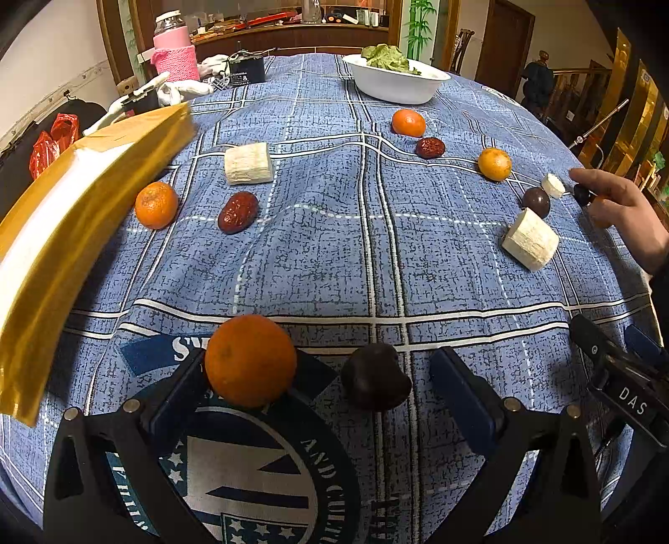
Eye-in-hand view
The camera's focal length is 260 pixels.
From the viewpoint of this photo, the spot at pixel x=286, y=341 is 9 cm away.
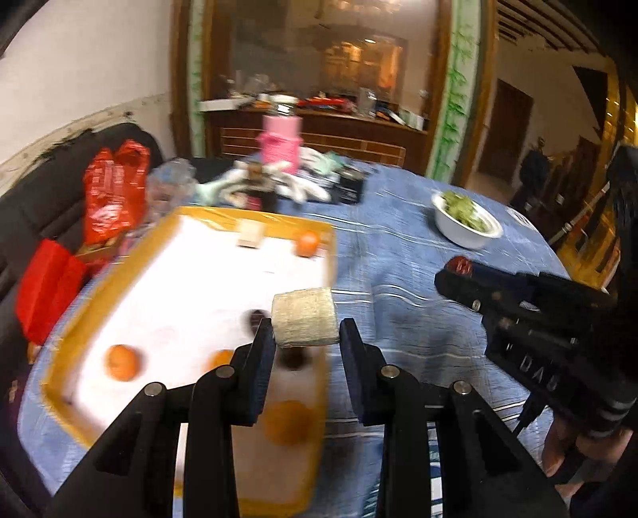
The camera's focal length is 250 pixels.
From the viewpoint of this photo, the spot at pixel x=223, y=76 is 111 cm away.
